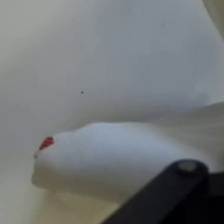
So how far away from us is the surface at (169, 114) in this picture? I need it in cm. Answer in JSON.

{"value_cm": 32.0}

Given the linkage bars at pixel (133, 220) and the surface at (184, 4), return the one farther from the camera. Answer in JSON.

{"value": "surface at (184, 4)"}

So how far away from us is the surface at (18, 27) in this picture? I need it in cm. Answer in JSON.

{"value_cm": 27.7}

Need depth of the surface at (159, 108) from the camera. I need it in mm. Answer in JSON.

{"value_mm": 317}

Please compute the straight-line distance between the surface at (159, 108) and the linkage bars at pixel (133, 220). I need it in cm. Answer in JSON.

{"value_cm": 21.5}

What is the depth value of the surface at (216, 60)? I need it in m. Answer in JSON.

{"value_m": 0.317}

